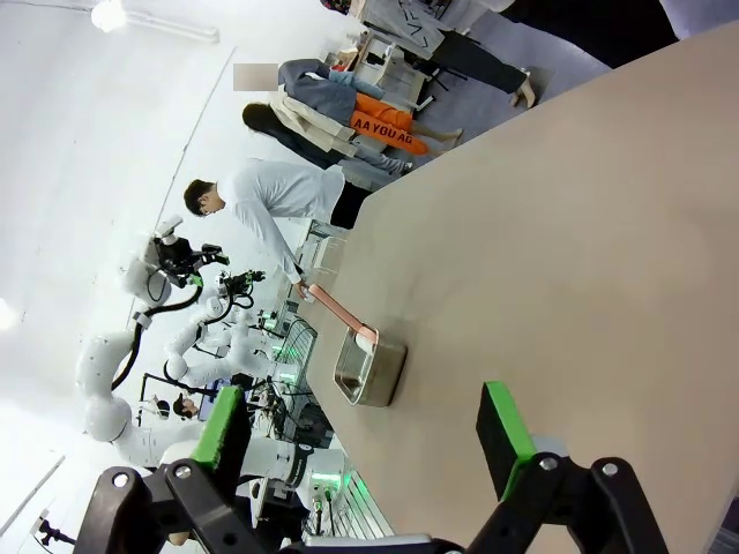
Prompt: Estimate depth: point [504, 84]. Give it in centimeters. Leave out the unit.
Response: 211.6

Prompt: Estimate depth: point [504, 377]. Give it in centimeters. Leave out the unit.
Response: 40.7

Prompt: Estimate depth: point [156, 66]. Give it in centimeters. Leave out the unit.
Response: 358.4

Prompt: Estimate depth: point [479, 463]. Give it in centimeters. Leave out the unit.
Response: 39.1

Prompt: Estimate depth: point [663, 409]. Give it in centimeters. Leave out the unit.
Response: 22.8

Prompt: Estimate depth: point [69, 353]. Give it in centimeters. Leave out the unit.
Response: 362.8

